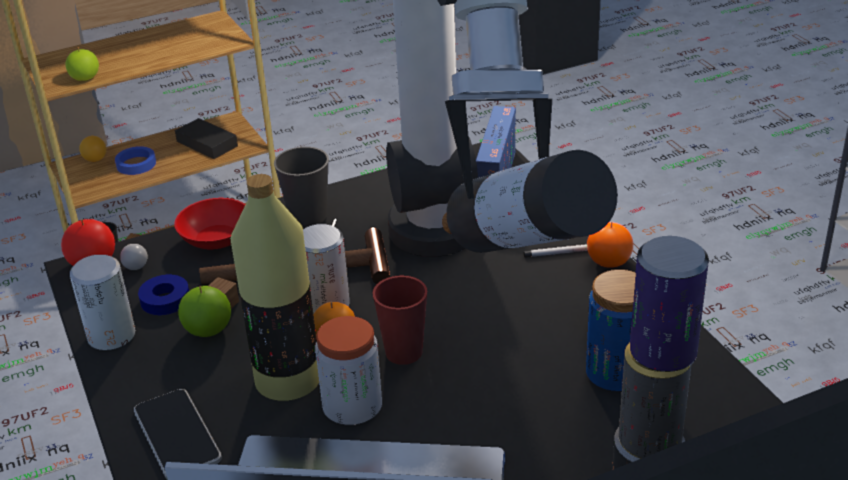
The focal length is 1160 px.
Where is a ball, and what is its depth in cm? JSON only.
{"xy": [133, 256], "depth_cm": 173.6}
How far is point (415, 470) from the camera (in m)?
1.39
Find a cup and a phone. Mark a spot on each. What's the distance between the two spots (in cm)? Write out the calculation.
Cup: pixel (401, 321), depth ≈ 150.7 cm
Phone: pixel (176, 430), depth ≈ 146.5 cm
Difference across the image ≈ 31.3 cm
Depth difference = 150.7 - 146.5 = 4.2 cm
Straight-line distance = √(difference across the image² + depth difference²) = √(31.3² + 4.2²) = 31.6 cm
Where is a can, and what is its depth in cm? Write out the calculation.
Position in the image: (326, 265)
Edge pixels: (321, 224), (331, 300)
Size in the image = √((331 - 321)² + (300 - 224)²) = 77 px
True size ≈ 10.7 cm
Distance = focal length · true size / size in the image = 1160 · 10.7 / 77 = 161.2 cm
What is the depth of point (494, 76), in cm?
130.0
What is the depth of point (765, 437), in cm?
92.1
